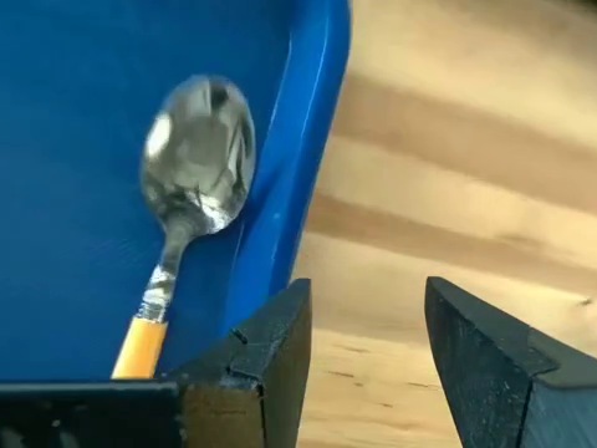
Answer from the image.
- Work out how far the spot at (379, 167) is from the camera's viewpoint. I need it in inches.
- Looks like 7.6 in.
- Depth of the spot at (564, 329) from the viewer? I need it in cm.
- Roughly 21.8 cm.
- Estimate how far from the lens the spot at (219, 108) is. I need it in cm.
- Estimated at 15.6 cm.
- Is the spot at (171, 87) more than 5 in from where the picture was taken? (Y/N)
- Y
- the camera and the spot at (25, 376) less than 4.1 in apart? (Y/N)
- N
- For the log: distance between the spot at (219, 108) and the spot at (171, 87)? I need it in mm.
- roughly 33 mm
